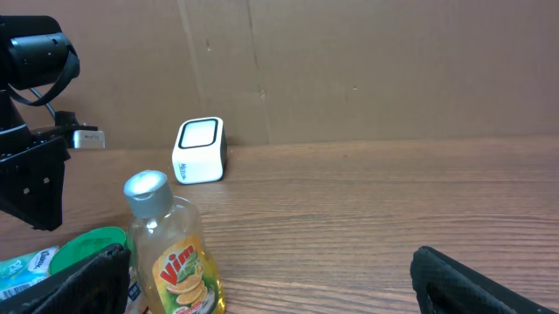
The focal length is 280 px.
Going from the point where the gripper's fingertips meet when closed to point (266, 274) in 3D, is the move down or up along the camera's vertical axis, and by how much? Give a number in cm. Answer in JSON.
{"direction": "down", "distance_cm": 9.9}

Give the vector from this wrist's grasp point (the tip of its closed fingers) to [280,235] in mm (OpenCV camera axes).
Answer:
(5, 71, 278)

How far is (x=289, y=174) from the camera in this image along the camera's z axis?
0.517 metres

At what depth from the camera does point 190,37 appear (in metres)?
0.588

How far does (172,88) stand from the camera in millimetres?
649

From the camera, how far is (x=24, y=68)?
0.932 feet

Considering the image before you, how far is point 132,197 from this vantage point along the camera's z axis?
0.203m

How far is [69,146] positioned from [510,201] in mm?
572

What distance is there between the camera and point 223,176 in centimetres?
54.1

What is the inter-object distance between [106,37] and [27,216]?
485 millimetres

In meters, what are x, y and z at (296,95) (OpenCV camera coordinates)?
(0.041, -0.127, 0.597)

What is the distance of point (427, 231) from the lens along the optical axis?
34.7cm

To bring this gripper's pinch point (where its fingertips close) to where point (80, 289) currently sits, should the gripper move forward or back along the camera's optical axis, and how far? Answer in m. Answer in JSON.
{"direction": "back", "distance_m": 0.024}

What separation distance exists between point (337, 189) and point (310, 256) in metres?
0.147

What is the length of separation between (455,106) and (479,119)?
0.055m

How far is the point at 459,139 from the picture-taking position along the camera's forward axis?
561 mm

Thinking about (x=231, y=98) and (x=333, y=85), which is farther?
(x=231, y=98)

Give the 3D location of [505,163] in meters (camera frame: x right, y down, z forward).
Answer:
(0.377, 0.013, 0.463)

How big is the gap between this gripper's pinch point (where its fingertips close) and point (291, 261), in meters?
0.254

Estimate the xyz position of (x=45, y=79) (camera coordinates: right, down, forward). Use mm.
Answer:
(-250, -82, 303)

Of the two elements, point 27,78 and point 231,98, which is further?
point 231,98

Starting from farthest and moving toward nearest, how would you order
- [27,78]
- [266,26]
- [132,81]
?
[132,81] > [266,26] > [27,78]

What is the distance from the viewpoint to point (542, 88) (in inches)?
19.69

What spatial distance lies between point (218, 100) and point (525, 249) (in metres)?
0.568

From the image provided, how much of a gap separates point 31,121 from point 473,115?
109.6 cm

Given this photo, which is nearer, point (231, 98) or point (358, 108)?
point (358, 108)

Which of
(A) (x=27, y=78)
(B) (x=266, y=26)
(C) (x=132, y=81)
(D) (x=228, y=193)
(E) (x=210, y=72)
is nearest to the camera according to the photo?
(A) (x=27, y=78)
